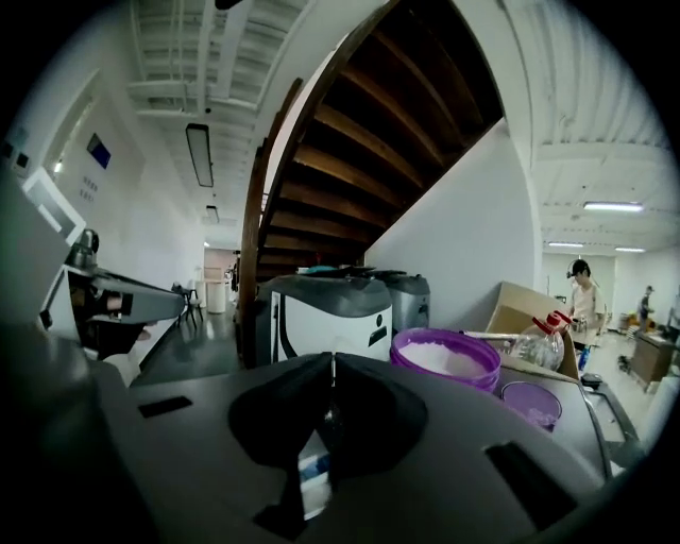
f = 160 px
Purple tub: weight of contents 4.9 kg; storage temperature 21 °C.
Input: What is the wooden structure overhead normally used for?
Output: Moving between floors
Input: Tell me the distance from the viewpoint to the spot at (194, 268). Give it in mm.
Output: about 3078 mm
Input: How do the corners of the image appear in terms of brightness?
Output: Very dark, nearly black
Input: Is the spot at (270, 216) more remote from the camera than the spot at (427, 226)? True or false?
Output: false
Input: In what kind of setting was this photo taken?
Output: An indoor workspace
Input: Which is nearer to us in this shot, the spot at (469, 185) or the spot at (219, 179)?
Output: the spot at (469, 185)
Input: So which is further, the tub at pixel (446, 359) or the spot at (401, 164)?
Output: the spot at (401, 164)
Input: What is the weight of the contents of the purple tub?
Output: 4.9 kg
